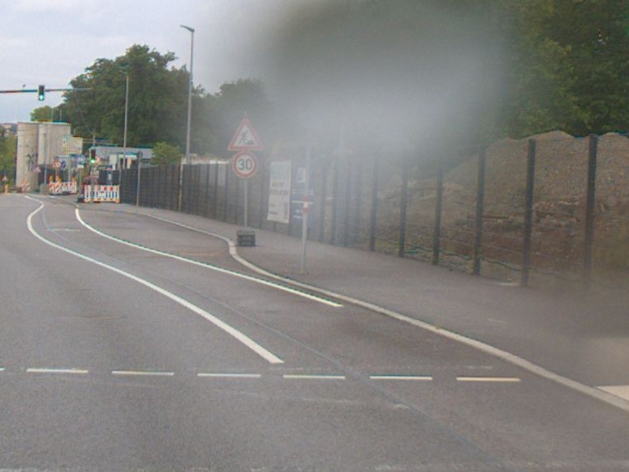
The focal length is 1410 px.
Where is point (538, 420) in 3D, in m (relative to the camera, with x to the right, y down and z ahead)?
(1.47, 1.15, 9.45)

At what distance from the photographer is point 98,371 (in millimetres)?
11201

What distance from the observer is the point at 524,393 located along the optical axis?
10519 mm

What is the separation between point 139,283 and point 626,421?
12076mm

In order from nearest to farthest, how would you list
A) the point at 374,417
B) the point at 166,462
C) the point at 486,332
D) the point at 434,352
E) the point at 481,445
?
the point at 166,462 → the point at 481,445 → the point at 374,417 → the point at 434,352 → the point at 486,332

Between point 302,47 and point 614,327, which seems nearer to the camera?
point 614,327

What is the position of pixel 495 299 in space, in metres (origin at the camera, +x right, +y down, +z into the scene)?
(2.28, 0.76, 18.03)

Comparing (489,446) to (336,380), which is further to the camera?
(336,380)

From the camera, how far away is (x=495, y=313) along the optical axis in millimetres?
16075

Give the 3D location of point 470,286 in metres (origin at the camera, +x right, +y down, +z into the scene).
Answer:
(2.22, 0.68, 20.38)

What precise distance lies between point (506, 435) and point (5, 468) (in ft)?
10.2

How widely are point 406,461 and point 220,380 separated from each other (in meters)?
3.23

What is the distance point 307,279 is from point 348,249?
8.67 m

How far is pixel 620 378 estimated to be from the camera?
37.1ft

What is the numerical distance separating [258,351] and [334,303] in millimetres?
4865

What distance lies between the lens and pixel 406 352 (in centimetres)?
1271

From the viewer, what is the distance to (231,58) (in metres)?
32.7

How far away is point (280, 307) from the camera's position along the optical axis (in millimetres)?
16998

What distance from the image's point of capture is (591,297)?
61.5ft

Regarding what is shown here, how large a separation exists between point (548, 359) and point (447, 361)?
86cm

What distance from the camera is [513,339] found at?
44.7 feet

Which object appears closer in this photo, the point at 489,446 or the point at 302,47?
the point at 489,446

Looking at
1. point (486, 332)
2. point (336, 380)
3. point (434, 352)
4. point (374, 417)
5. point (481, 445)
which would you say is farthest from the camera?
point (486, 332)
